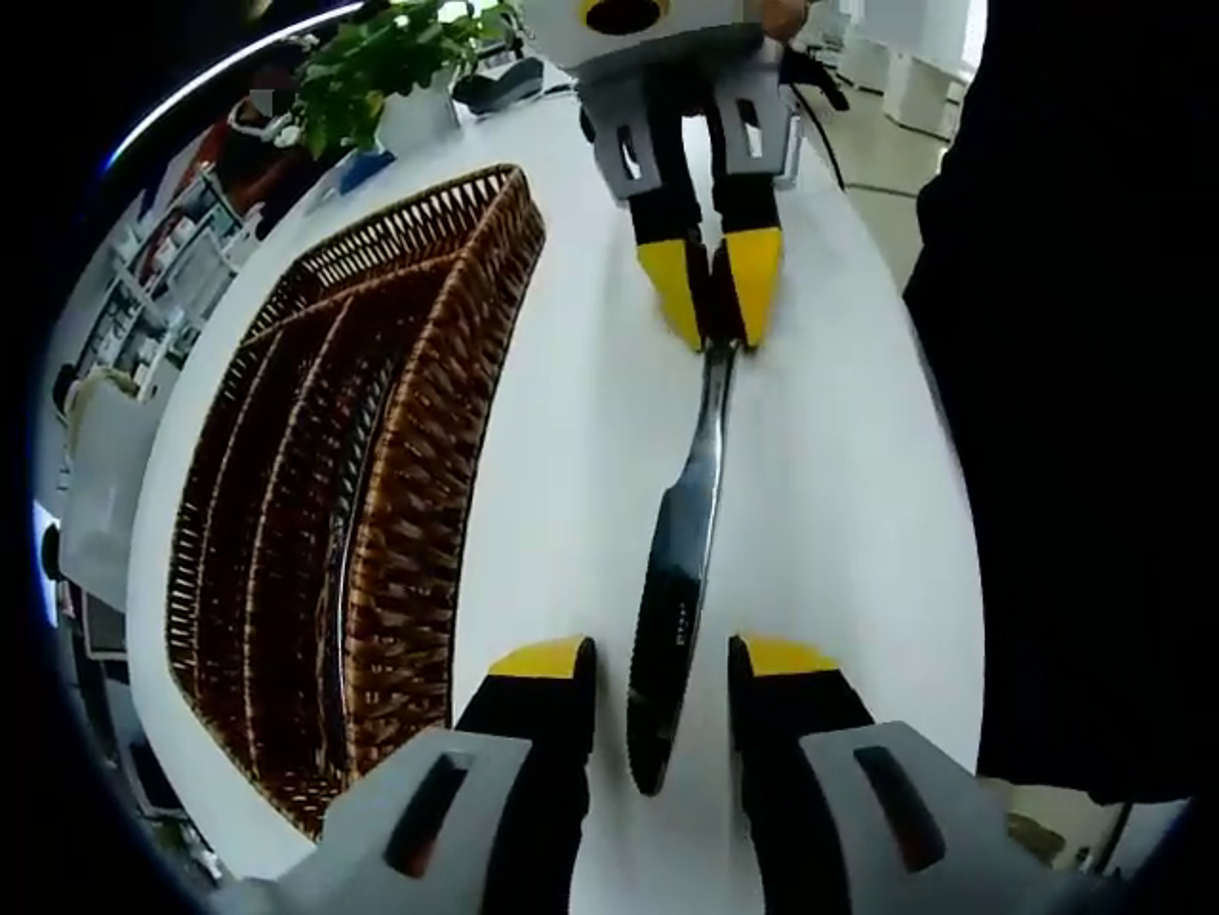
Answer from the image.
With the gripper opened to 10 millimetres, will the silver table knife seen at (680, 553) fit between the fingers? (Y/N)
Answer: N
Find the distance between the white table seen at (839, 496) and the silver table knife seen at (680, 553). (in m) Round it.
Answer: Approx. 0.06 metres
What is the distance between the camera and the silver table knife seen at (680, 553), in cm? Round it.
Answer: Approx. 13 centimetres
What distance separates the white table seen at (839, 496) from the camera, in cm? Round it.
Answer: Approx. 13 centimetres
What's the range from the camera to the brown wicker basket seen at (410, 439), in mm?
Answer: Approx. 118 millimetres
